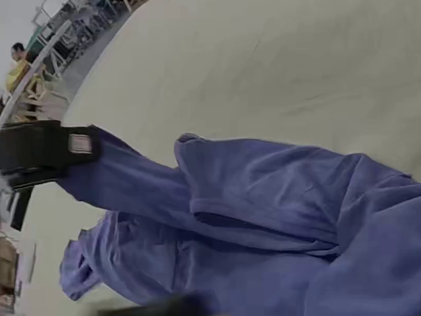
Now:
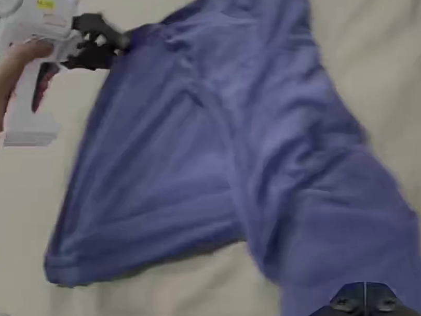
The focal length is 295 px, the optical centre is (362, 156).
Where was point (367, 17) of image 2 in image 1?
out of view
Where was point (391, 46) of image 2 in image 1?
out of view
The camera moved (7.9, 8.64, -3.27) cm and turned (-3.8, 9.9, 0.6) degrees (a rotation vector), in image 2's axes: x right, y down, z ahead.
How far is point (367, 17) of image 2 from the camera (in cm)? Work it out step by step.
Same point in image 1: out of view, so can't triangulate
Depth by eye ~ 29.8 cm
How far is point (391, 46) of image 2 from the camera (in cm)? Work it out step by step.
Same point in image 1: out of view, so can't triangulate
Depth by eye ~ 27.8 cm
